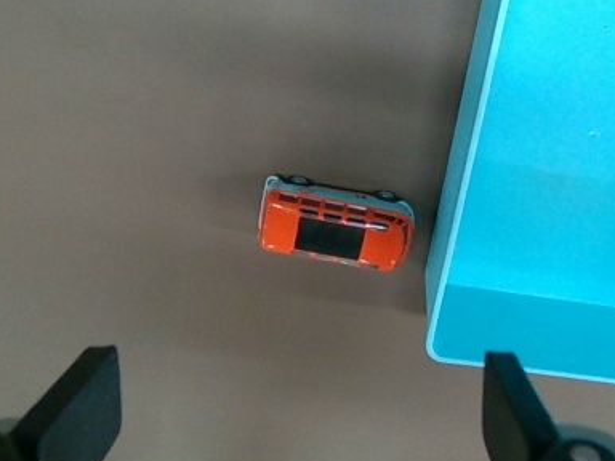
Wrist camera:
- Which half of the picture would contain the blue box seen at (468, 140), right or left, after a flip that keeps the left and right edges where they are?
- right
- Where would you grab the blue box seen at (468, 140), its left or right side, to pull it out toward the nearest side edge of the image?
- right
